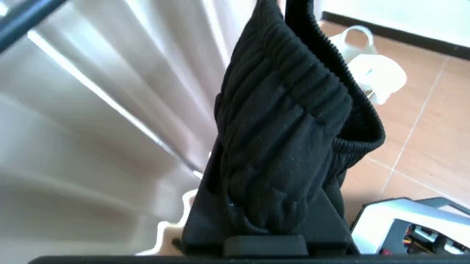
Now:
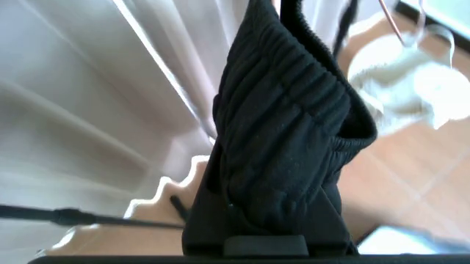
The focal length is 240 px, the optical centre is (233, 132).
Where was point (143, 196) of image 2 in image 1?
[143, 246]
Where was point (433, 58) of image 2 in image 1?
[361, 50]
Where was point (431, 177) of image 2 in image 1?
[397, 148]
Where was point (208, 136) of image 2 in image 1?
[192, 171]
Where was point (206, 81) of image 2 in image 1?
[174, 120]
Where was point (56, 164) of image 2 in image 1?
[49, 235]
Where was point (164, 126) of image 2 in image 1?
[146, 171]
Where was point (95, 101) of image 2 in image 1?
[76, 164]
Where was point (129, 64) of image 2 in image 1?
[100, 123]
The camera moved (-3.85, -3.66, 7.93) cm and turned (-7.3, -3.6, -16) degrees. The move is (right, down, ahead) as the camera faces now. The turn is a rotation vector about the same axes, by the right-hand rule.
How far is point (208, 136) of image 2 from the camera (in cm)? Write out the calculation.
Same point in image 1: (192, 171)
Lens distortion: small
Without the rotation = (192, 171) rotated by (7.3, 3.6, 16) degrees = (203, 130)
Parallax in y = 130 - 136 = -6 px, too small to triangulate
Depth ≈ 118.6 cm
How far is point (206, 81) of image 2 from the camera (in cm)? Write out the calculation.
Same point in image 1: (174, 120)
Lens distortion: small
Without the rotation = (174, 120) rotated by (7.3, 3.6, 16) degrees = (199, 76)
Parallax in x = 199 - 206 = -7 px, too small to triangulate
Depth ≈ 89.1 cm
